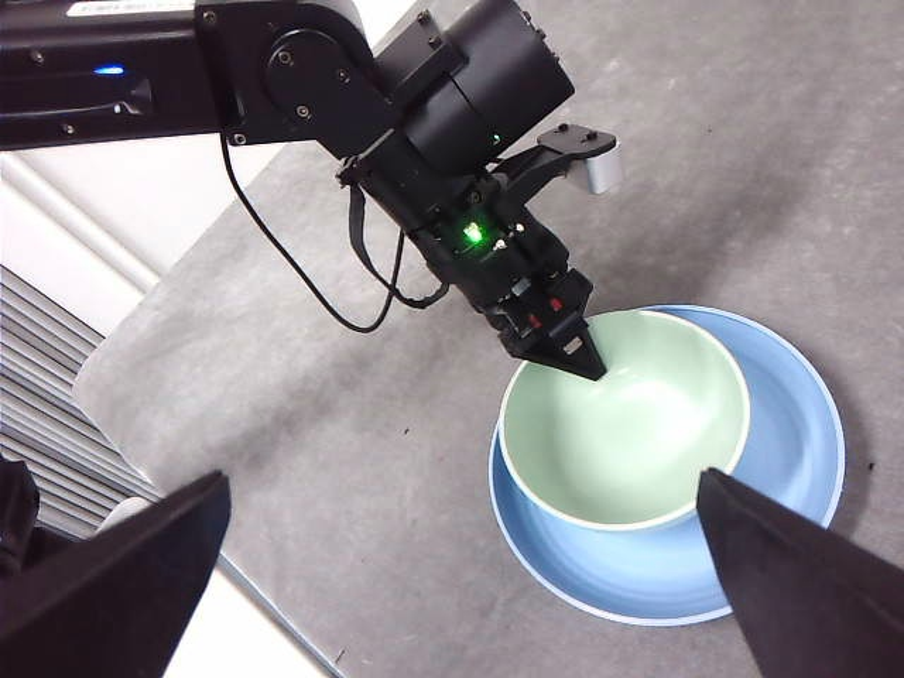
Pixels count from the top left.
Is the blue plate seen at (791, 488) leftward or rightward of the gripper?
Right, as far as I can tell.

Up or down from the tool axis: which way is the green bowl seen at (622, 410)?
In the gripper frame, pointing straight at the green bowl seen at (622, 410) requires the gripper to move down.

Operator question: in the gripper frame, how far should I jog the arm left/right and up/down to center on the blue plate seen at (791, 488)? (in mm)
To line the gripper up with the blue plate seen at (791, 488) in its own frame, it should move 175 mm right and 127 mm down.

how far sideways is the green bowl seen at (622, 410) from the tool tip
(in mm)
Roughly 97 mm right.

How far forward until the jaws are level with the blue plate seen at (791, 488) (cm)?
Approx. 18.6 cm.

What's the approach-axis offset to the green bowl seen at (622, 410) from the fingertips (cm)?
The green bowl seen at (622, 410) is 24.2 cm ahead.

